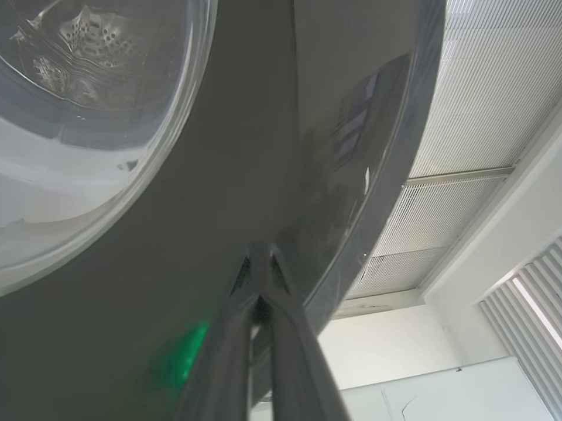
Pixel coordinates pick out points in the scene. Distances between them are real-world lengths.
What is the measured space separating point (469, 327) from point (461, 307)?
0.163 m

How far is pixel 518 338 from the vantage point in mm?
2054

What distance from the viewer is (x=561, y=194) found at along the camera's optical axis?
173.8 cm

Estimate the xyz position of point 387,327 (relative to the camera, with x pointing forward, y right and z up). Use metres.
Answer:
(2.595, 0.927, -1.027)

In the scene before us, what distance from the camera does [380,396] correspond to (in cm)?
134.9

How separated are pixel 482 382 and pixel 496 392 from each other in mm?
65

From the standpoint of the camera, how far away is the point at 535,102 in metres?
1.631

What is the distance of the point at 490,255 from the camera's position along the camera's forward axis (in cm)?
219.9

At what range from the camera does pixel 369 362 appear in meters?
2.389

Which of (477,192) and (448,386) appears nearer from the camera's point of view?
(448,386)

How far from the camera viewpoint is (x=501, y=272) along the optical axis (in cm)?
212.0

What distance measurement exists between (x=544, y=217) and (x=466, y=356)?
4.267 ft

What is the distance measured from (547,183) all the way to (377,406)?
166.0cm

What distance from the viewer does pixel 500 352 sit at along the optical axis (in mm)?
2161

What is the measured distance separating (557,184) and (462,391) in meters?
1.341

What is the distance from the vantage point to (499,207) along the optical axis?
6.776ft

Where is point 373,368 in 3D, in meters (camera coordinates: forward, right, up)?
(2.360, 0.735, -1.261)

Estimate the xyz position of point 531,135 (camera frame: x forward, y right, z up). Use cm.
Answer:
(180.2, 153.6, 45.9)

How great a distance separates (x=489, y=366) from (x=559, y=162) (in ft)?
4.130
